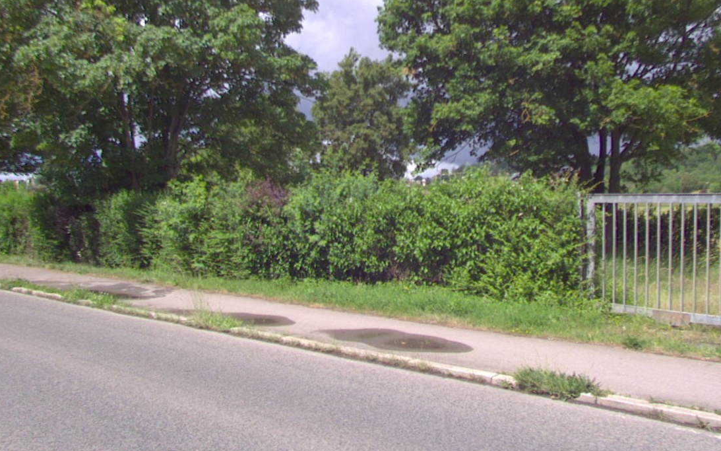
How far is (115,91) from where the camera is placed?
60.1 ft

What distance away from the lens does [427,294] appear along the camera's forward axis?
10764 millimetres

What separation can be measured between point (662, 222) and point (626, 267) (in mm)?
2691

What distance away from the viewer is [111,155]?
18339mm

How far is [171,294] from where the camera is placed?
1285cm

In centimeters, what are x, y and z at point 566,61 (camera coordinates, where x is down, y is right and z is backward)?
(-431, 557, -1758)

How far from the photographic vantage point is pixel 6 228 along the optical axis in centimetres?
2365

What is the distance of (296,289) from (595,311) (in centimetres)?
530

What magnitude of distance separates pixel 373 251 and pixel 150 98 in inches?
401

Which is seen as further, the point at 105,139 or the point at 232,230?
the point at 105,139

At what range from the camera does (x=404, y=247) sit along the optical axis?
11.6 m

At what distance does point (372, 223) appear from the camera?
12.3m

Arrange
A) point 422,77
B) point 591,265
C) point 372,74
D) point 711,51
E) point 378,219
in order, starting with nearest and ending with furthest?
1. point 591,265
2. point 378,219
3. point 711,51
4. point 422,77
5. point 372,74

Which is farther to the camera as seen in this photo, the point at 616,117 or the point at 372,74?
the point at 372,74

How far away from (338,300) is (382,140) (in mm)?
28556

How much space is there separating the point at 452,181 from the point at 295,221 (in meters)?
3.55

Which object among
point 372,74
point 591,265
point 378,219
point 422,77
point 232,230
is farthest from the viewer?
point 372,74

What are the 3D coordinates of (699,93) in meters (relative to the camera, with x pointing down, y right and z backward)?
(-3.12, 8.26, -15.82)

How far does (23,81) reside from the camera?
64.8ft

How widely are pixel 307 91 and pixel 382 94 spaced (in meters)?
17.2

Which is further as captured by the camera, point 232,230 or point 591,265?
point 232,230

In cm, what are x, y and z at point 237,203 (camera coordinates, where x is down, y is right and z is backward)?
(-47, -272, -1463)

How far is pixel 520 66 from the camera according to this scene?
1711 centimetres
